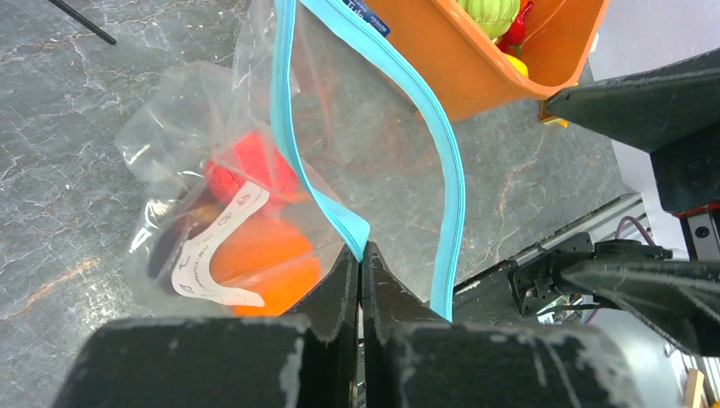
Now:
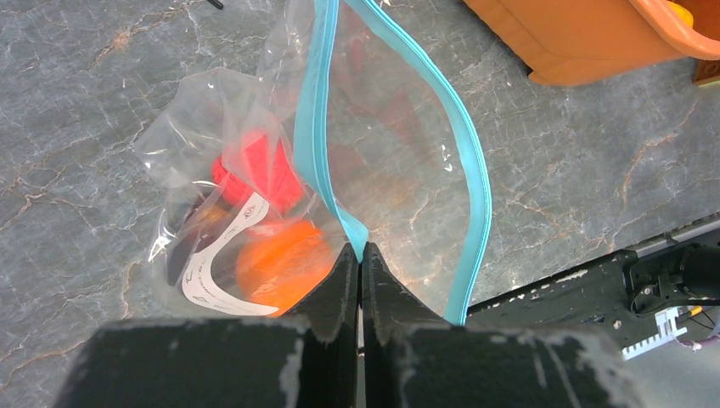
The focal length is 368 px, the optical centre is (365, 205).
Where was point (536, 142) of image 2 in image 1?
[426, 170]
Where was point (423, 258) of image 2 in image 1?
hidden
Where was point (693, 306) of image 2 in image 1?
[563, 303]
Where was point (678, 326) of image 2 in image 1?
[555, 322]
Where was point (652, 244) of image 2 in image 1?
[527, 253]
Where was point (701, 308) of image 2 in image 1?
[570, 305]
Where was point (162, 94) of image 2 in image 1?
[42, 129]
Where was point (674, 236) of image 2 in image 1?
[543, 245]
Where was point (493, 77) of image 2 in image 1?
[385, 115]
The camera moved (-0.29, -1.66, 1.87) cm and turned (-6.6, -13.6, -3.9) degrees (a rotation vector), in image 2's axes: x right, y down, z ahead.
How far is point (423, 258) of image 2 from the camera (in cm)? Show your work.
Same point in image 1: hidden, so can't triangulate
Depth by eye ≈ 38.4 cm
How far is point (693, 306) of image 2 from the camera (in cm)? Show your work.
Same point in image 1: (563, 303)
Lens distortion: small
Corrected for the turn = (563, 303) rotated by (6.6, 13.6, 3.9) degrees = (679, 290)
Parallax in y = 290 - 306 = -16 px
Pixels from centre = 290 - 205 = 85 px
Depth = (focal length × move down - pixels from centre × move ahead) / parallax = (368 × (-1.66) - 85 × 1.87) / (-16) = (-610.88 - 158.95) / (-16) = -769.83 / (-16) = 48.1 cm
